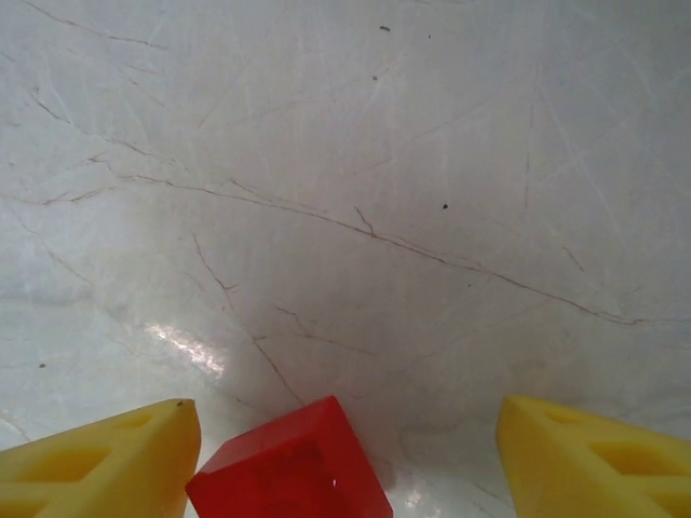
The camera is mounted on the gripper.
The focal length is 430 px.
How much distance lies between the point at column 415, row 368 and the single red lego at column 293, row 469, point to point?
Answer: Roughly 3.5 cm.
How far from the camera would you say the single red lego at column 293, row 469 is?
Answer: Maybe 8.6 cm.
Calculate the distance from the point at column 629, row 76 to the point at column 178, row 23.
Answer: About 10.4 cm, straight-line.
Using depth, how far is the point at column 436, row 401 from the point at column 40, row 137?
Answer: 12.4 cm or so.
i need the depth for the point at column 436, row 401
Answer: Somewhere near 10.0 cm.
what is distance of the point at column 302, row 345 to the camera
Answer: It's about 10.4 cm away.
